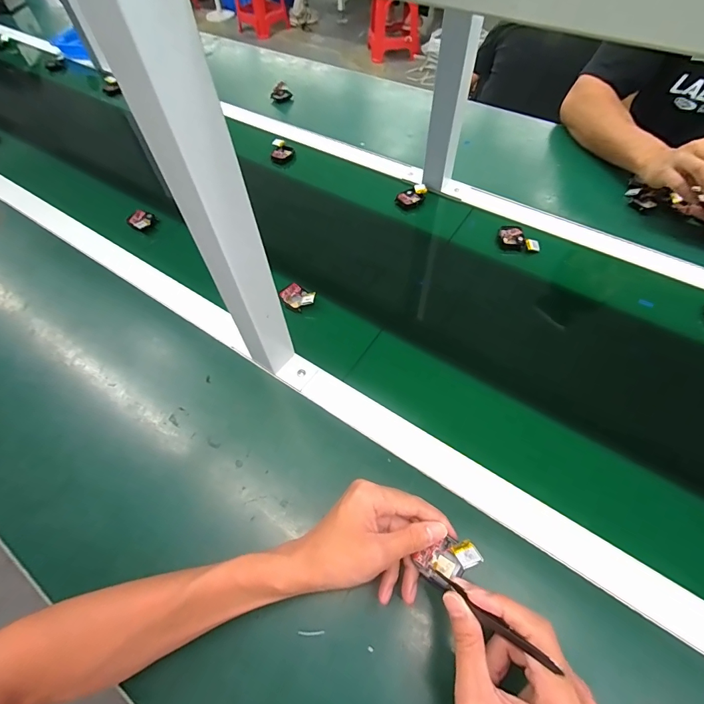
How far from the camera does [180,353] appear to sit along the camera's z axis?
486 millimetres

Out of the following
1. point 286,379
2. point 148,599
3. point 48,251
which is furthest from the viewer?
point 48,251

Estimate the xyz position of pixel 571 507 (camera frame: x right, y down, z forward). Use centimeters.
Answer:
(23.1, 16.4, 39.5)

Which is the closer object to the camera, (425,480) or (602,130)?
(425,480)

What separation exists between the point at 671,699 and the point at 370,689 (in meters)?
0.238

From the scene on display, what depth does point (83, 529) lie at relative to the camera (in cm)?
38.6

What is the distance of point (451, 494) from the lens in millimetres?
388

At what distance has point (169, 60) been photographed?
202 mm

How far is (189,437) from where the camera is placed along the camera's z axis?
0.433m

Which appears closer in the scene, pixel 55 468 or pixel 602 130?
pixel 55 468

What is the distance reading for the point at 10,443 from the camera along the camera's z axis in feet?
1.458

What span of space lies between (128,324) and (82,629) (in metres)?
0.355

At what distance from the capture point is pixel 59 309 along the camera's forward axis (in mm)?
533

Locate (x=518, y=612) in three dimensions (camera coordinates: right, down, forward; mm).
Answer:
(114, 179, 258)

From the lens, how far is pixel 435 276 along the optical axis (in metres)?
0.942

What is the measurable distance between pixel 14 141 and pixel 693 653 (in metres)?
1.308

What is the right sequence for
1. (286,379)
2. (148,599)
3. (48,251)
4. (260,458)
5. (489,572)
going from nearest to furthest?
1. (148,599)
2. (489,572)
3. (260,458)
4. (286,379)
5. (48,251)

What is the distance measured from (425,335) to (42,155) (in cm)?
96.9

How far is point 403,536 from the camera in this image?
0.319 metres

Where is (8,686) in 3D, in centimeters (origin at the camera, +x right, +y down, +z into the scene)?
(-23.8, 23.2, 26.2)

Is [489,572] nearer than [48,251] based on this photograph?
Yes

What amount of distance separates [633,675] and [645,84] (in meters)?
0.930

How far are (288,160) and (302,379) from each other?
49.2cm
